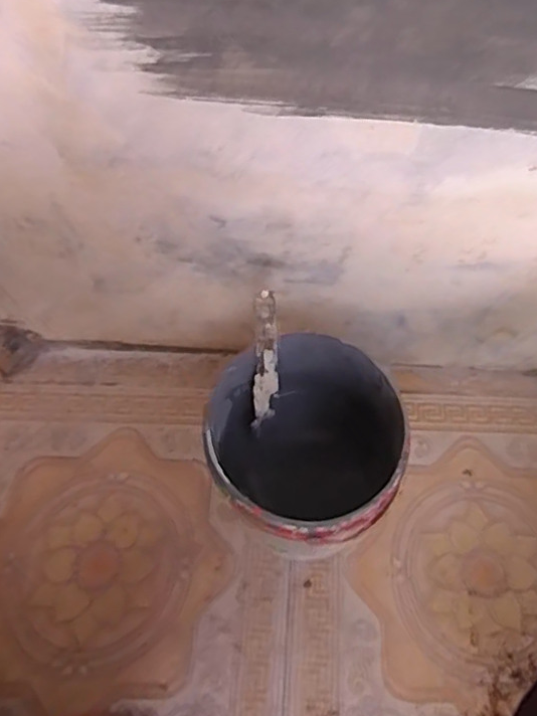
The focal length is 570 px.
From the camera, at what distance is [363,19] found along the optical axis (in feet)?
1.01

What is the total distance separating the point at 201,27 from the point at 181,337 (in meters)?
0.44

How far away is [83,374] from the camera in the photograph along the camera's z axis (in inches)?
29.81

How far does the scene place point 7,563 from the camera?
2.212ft

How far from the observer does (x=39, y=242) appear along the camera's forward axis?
1.844 ft

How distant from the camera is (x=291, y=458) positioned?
2.582ft

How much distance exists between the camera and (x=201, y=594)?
64.1cm

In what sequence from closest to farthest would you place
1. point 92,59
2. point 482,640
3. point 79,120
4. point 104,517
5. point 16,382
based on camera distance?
point 92,59 < point 79,120 < point 482,640 < point 104,517 < point 16,382

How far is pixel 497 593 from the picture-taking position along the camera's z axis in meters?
0.62

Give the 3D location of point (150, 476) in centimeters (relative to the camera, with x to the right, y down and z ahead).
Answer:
(-13.0, 12.8, 69.9)

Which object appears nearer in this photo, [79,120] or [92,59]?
[92,59]

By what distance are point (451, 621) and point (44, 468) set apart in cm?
47.4

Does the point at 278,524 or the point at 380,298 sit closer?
the point at 278,524

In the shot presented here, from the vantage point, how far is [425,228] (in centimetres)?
48.1

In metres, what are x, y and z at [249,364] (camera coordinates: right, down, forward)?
(-0.016, 0.003, 0.557)

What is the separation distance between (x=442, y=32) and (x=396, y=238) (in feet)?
0.70

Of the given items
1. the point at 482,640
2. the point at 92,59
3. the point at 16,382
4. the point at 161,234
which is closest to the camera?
the point at 92,59

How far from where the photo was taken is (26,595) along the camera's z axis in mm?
657

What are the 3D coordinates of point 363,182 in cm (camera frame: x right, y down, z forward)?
(7.6, -14.1, 43.4)

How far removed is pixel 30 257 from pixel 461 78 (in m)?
0.44

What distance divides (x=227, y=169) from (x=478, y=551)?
1.586 ft

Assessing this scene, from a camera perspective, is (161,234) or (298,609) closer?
(161,234)

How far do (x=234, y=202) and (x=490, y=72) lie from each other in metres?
0.23
